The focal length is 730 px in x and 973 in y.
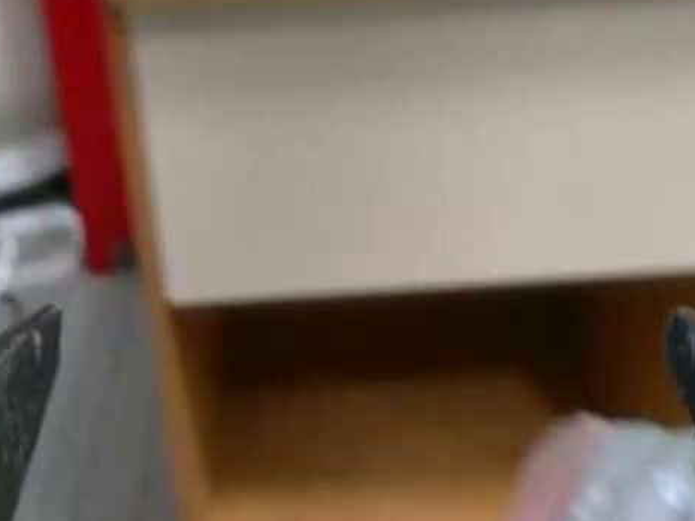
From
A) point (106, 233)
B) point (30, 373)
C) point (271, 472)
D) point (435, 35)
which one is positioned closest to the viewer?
point (30, 373)

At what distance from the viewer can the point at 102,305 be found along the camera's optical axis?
944 mm

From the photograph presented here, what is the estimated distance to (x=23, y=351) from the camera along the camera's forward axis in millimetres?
106

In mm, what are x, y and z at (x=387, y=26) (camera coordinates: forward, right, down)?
(392, 20, -92)

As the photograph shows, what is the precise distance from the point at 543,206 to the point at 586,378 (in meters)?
0.325

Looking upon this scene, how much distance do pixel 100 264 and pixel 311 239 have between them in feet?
2.120

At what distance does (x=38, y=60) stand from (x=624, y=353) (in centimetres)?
81.4

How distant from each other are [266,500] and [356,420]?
11.2 cm

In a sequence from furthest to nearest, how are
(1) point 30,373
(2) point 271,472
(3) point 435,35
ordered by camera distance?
(2) point 271,472, (3) point 435,35, (1) point 30,373

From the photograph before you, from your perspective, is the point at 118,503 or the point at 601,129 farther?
the point at 118,503

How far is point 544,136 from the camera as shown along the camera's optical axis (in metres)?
0.426

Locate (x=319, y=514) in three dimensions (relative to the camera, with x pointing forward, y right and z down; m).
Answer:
(0.613, -0.025, 0.162)

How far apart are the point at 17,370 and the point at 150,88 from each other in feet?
1.015

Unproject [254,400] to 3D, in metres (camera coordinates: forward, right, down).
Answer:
(0.710, -0.092, 0.104)

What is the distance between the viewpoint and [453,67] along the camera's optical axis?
0.404 metres

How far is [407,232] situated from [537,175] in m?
0.079

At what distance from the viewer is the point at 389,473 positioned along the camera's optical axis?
646 mm

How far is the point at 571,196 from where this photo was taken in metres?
0.443

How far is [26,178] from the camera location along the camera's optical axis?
106.2 centimetres

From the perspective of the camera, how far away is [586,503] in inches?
10.96

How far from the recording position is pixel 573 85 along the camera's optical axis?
16.28 inches

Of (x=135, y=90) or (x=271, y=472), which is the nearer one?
(x=135, y=90)

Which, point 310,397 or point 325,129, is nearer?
point 325,129
